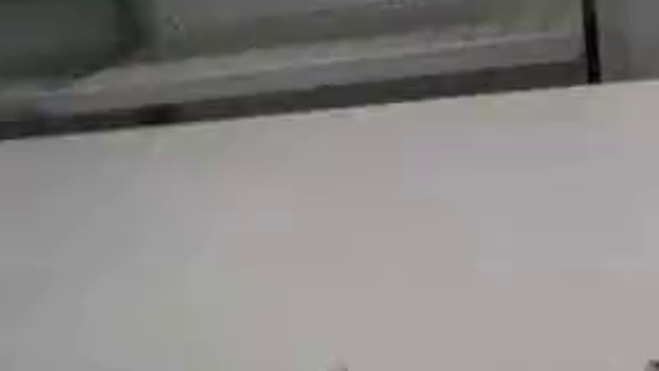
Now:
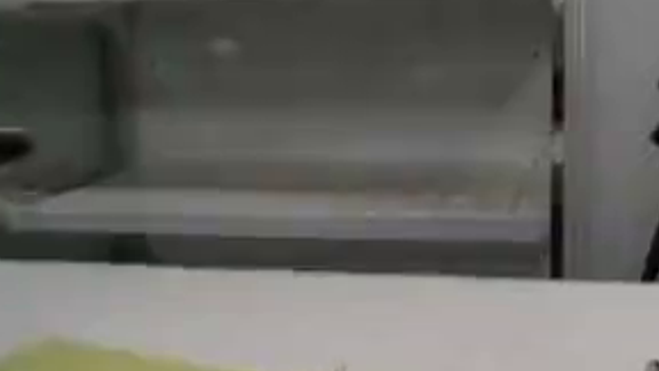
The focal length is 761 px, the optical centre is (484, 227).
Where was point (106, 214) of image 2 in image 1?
[135, 88]
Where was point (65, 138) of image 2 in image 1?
[80, 17]
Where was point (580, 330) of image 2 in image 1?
[623, 135]
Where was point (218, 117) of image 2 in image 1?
out of view
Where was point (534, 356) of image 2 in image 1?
[577, 164]
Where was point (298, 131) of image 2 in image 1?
out of view
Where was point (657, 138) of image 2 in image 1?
out of view
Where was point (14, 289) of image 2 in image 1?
[54, 165]
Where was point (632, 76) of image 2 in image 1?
out of view
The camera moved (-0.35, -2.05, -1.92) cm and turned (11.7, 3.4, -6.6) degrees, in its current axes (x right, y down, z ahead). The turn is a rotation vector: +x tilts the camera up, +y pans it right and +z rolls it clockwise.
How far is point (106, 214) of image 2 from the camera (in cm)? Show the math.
Same point in image 1: (135, 88)
Lens distortion: small
Without the rotation = (135, 88) rotated by (-11.7, -3.4, 6.6) degrees = (97, 201)
Parallax in y = 201 − 214 = -13 px
Pixels from centre = 201 − 227 = -26 px
Depth = (focal length × move down − pixels from centre × move ahead) ÷ parallax = (761 × (-2.05) − (-26) × (-1.92)) ÷ (-13) = (-1560.05 − 49.92) ÷ (-13) = -1609.97 ÷ (-13) = 123.8 cm
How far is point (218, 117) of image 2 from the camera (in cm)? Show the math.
Same point in image 1: out of view, so can't triangulate
Estimated depth ≈ 153.2 cm
